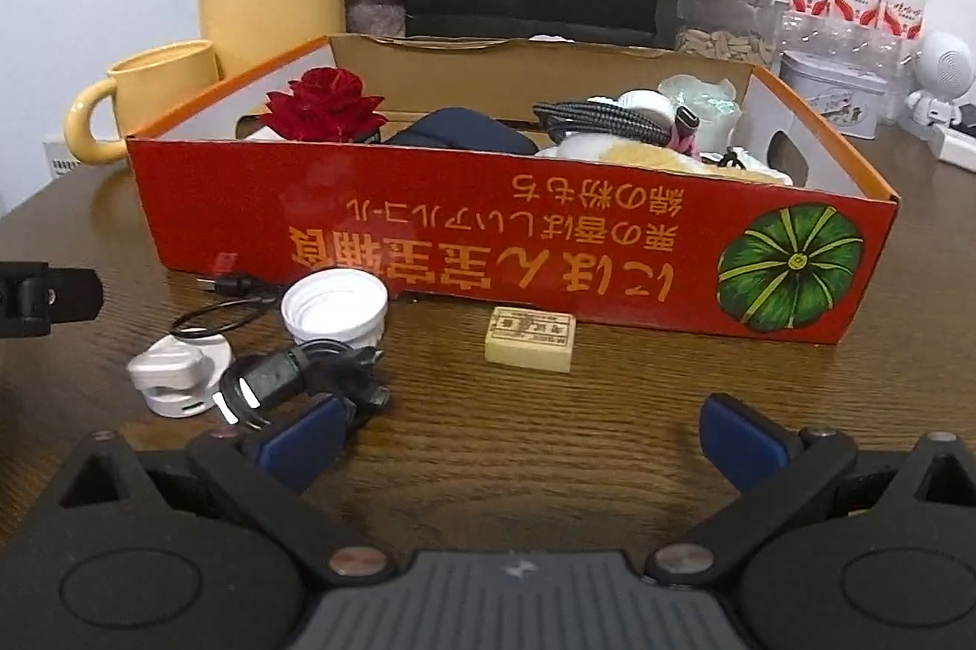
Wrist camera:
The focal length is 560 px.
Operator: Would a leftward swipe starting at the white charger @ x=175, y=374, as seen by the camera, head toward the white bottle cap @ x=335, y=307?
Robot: No
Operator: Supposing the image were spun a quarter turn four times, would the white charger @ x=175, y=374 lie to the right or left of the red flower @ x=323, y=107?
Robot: Left
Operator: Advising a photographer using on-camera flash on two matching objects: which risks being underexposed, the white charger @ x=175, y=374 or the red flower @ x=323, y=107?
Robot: The red flower
